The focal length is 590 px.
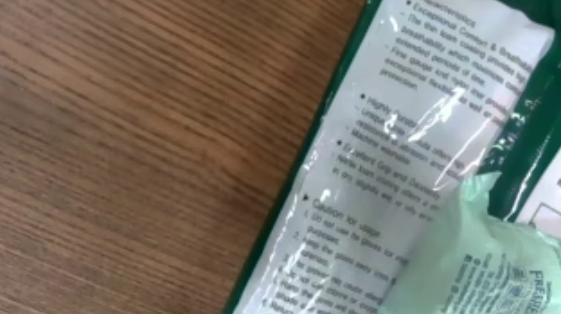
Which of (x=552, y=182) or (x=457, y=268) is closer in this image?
(x=457, y=268)

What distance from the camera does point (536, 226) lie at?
18.0 centimetres

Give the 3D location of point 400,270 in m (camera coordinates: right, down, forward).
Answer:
(0.038, 0.036, 0.183)

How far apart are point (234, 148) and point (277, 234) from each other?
1.17 inches

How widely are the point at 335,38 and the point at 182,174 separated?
63mm

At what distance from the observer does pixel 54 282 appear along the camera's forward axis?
174 mm

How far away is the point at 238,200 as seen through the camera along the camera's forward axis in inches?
7.07

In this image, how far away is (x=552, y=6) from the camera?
0.605ft

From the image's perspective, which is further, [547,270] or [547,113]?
[547,113]

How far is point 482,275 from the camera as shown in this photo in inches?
5.89

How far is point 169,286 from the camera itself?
178mm

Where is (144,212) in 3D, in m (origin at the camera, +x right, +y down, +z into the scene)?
(-0.041, 0.017, 0.176)

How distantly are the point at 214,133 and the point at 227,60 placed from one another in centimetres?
2.2

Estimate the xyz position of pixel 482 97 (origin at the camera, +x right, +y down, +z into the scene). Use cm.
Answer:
(6.2, -1.8, 17.9)

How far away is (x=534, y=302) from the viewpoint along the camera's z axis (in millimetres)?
148

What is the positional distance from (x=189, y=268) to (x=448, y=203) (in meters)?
0.082

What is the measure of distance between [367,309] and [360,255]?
18 millimetres

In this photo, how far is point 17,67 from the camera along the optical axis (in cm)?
17.0

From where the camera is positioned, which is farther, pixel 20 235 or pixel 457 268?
pixel 20 235

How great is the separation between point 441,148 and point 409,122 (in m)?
0.013

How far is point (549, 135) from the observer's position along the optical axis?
179mm
